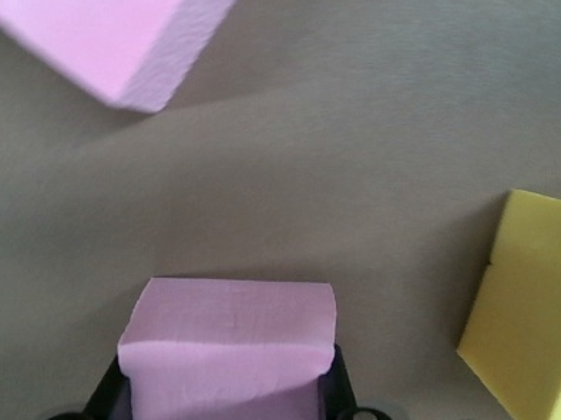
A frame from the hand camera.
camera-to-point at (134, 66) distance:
13 cm
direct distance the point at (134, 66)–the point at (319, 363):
8 cm
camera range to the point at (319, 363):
14 cm
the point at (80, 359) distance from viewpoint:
20 cm
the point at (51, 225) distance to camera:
19 cm
